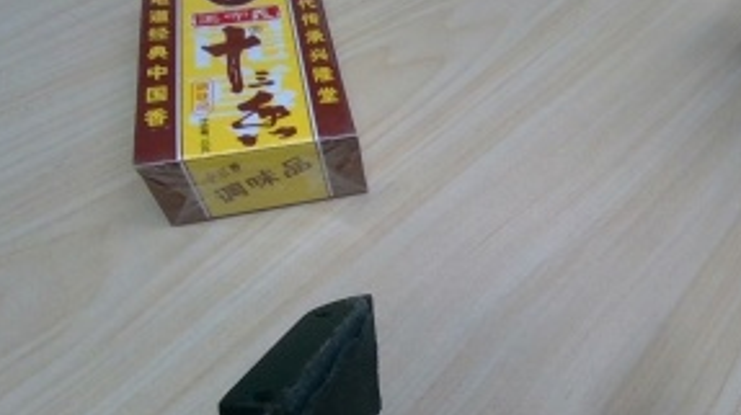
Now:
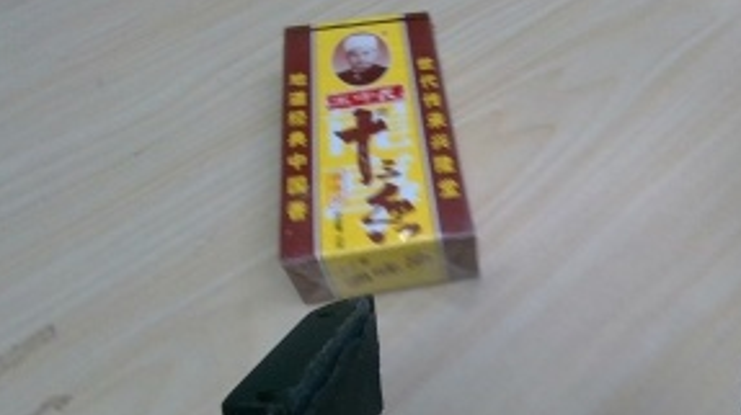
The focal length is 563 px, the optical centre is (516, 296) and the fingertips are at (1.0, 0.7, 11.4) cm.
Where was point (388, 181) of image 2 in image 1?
[260, 89]
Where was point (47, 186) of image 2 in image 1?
out of view
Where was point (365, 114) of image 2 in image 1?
[236, 31]
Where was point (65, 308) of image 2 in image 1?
out of view
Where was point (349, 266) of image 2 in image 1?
[219, 174]
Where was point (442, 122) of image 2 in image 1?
[321, 38]
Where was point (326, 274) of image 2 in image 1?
[192, 183]
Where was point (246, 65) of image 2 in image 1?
[104, 2]
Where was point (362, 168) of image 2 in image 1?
[232, 78]
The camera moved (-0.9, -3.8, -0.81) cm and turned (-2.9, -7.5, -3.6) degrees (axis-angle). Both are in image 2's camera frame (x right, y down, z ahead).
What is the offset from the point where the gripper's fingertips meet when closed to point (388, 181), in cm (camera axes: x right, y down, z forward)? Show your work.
Same point in image 1: (260, 89)
Lens distortion: small
Corrected for the turn = (260, 89) rotated by (2.9, 7.5, 3.6) degrees = (354, 54)
Parallax in y = 54 - 181 = -127 px
Pixels from centre = 54 - 296 = -242 px
Depth = (focal length * move down - pixels from centre * move ahead) / parallax = (563 * (-3.8) - (-242) * (-0.81)) / (-127) = (-2139.4 - 196.02) / (-127) = -2335.42 / (-127) = 18.4 cm
Right of the camera = (x - centre x) * depth / focal length = (388 - 516) * 18.4 / 563 = -4.2 cm
Down from the camera = (y - centre y) * depth / focal length = (181 - 296) * 18.4 / 563 = -3.8 cm
Offset = (right, down, depth) - fingertips = (-4.2, -3.8, 18.4) - (1.0, 0.7, 11.4) = (-5.2, -4.5, 7.0) cm
Between the fingers? no
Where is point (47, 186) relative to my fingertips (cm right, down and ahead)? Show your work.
Same point in image 1: out of view, so can't triangulate
Depth by eye: about 21.1 cm
Right of the camera: about -17.8 cm
Down from the camera: about -4.2 cm
Offset = (right, down, depth) - fingertips = (-17.8, -4.2, 21.1) - (1.0, 0.7, 11.4) = (-18.8, -4.9, 9.7) cm
Between the fingers? no
